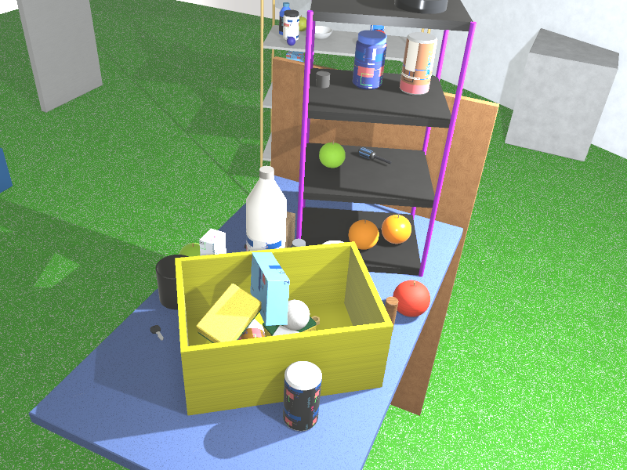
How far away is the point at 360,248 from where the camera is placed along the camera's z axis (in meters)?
1.502

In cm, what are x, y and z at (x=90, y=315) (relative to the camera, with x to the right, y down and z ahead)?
(-91.5, 33.0, 245.1)

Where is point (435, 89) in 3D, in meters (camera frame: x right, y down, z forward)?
(0.279, -0.333, 1.366)

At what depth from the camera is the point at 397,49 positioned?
2.718 meters

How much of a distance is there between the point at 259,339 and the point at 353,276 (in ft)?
1.021

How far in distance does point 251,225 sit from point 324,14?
0.452 metres

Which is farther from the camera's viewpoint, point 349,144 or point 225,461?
point 349,144

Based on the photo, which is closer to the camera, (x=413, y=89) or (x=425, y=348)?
(x=413, y=89)

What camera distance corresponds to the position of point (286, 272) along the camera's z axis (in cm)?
128.6

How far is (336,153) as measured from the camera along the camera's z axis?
1412mm

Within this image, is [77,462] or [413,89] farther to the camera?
[77,462]

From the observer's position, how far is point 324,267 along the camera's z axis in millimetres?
1300

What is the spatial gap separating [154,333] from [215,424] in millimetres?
273

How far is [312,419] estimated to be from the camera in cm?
108.2

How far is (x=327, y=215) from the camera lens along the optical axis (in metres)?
1.639

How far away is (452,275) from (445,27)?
0.827 metres

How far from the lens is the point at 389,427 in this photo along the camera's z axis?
208.9cm
